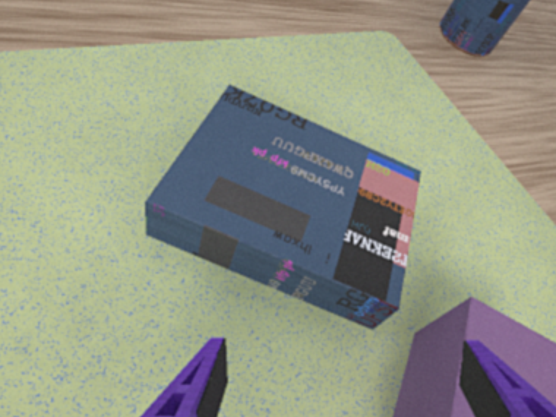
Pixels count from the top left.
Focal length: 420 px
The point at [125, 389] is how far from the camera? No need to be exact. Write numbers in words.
two hundred thirteen millimetres

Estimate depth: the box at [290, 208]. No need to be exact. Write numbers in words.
two hundred fifty millimetres

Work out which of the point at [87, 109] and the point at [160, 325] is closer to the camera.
the point at [160, 325]

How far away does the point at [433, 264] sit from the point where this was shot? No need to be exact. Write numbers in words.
three hundred millimetres

